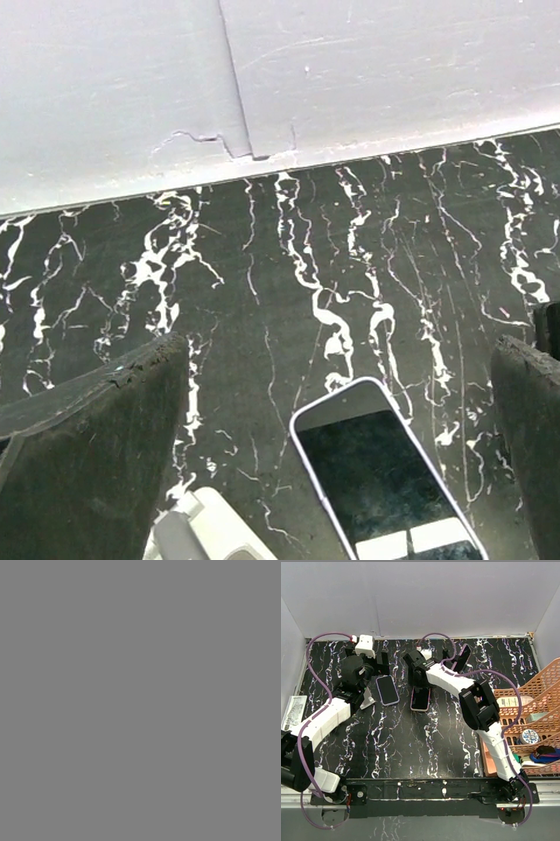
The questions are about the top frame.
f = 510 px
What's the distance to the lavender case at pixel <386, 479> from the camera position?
33.6 centimetres
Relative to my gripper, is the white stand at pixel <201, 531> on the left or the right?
left
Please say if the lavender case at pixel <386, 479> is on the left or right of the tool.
right
